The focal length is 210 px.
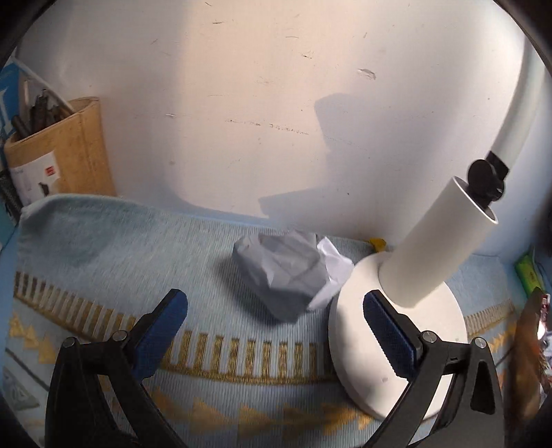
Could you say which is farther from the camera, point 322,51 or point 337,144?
point 337,144

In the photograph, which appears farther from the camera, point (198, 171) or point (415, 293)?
point (198, 171)

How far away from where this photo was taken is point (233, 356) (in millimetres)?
116

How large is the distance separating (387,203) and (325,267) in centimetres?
13.1

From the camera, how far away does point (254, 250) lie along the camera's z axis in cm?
12.0

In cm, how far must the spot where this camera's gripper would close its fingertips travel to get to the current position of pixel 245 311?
3.1

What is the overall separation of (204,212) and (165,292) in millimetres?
92

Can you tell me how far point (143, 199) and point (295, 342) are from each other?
196mm

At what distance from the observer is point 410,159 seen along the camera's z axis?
0.503ft

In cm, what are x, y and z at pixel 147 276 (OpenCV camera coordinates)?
(-9.7, 3.5, 13.9)

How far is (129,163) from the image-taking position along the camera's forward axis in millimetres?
161

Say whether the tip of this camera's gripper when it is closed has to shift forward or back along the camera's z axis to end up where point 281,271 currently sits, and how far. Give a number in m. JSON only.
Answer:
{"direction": "back", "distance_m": 0.023}

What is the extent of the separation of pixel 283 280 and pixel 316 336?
0.063 meters

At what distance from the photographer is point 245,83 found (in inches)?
4.81

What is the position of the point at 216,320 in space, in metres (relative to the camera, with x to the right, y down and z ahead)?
(-0.039, 0.061, 0.131)

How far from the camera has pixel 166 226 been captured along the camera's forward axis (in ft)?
0.565

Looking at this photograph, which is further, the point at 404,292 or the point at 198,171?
the point at 198,171

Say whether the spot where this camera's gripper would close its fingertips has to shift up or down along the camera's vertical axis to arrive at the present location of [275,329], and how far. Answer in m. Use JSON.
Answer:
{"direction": "down", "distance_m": 0.033}

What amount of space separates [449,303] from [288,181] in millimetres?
203

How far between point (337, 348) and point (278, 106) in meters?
0.171

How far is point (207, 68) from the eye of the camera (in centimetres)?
11.2

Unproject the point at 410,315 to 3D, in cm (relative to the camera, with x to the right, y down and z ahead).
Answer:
(11.3, 7.0, 13.8)

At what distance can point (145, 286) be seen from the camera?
0.134 meters

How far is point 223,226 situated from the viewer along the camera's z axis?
0.188 m

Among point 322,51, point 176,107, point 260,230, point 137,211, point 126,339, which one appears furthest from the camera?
point 260,230

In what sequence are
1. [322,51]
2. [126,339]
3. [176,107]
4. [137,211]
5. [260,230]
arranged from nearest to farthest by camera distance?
[126,339]
[322,51]
[176,107]
[137,211]
[260,230]

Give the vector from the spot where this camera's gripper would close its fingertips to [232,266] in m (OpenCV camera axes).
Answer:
(-0.032, -0.006, 0.032)
